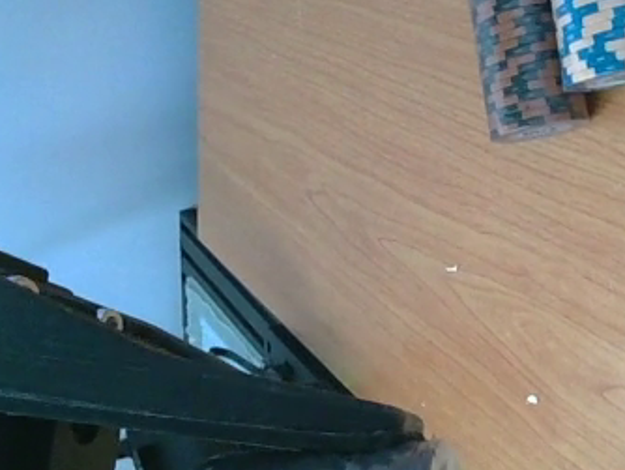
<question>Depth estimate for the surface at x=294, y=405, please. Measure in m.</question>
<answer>0.094 m.</answer>
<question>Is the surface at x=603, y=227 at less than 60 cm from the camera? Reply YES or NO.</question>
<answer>YES.</answer>
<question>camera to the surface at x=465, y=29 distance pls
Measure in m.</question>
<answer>0.351 m.</answer>
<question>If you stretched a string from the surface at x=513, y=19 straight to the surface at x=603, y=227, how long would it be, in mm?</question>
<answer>91 mm.</answer>
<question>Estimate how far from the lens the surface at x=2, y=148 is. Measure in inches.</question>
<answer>25.9 in.</answer>
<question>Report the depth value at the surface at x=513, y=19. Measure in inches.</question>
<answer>10.9 in.</answer>
